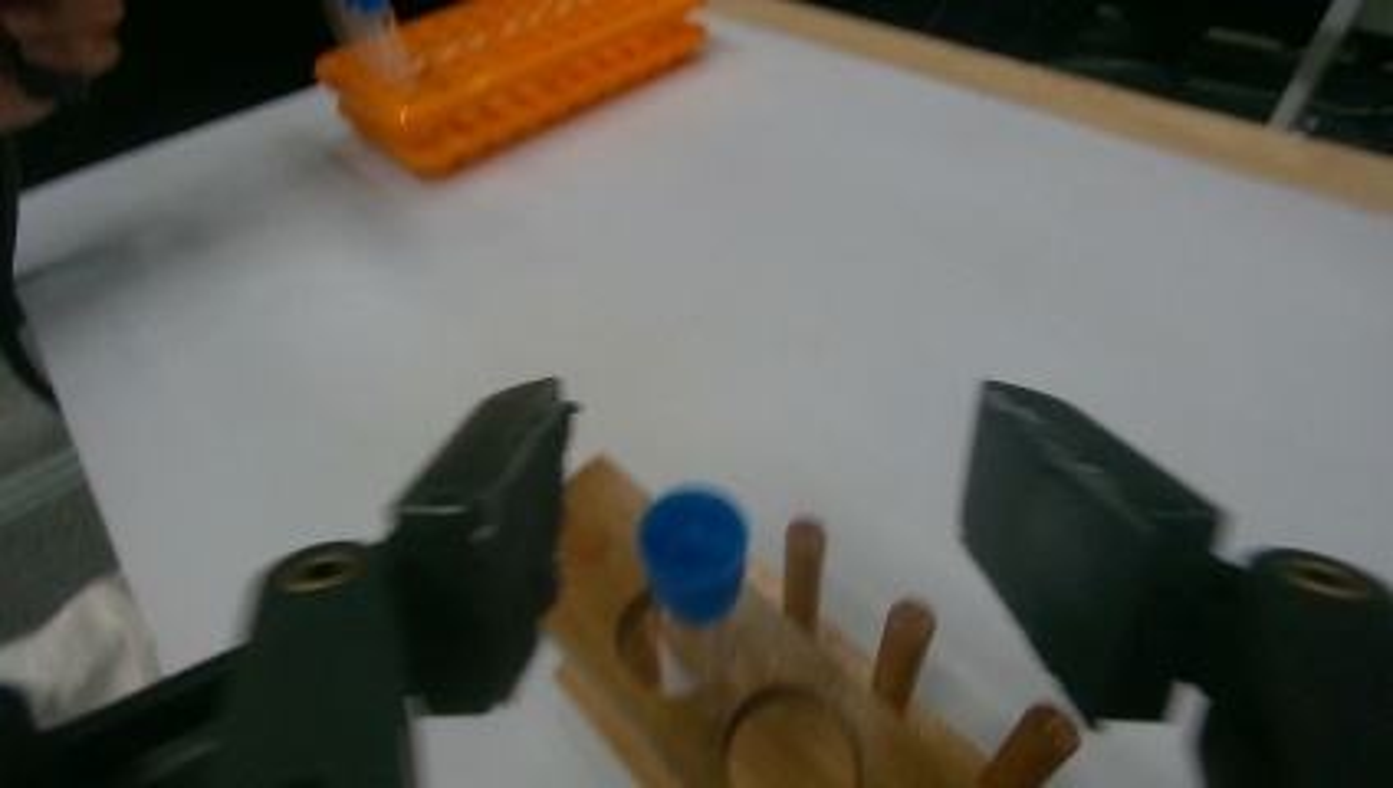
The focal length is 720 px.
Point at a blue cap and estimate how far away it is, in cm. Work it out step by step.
Pixel: (694, 533)
Edges: (693, 490), (693, 622)
Apparent span = 622 - 490 = 132 px
Real span ≈ 1.9 cm
Depth = focal length * real span / apparent span = 720 * 1.9 / 132 = 10.4 cm
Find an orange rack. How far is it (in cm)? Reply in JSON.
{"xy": [520, 60], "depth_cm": 42.5}
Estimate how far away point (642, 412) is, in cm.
29.0
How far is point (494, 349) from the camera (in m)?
0.323
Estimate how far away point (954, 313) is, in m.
0.312
